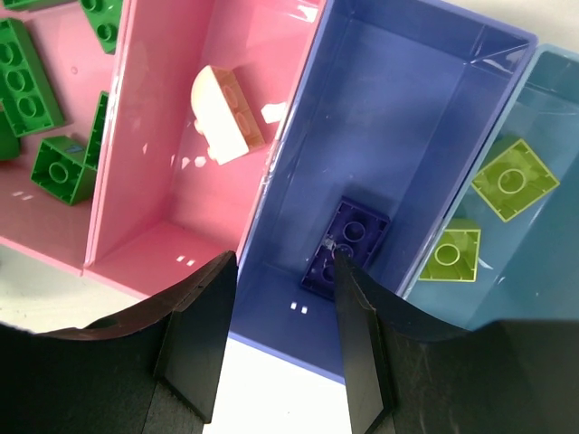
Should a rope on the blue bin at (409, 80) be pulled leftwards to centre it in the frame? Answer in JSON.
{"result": "yes"}

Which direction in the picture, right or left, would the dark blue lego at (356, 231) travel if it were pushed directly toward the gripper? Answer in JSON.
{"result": "left"}

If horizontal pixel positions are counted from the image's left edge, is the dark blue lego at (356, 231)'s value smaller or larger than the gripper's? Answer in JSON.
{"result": "larger"}

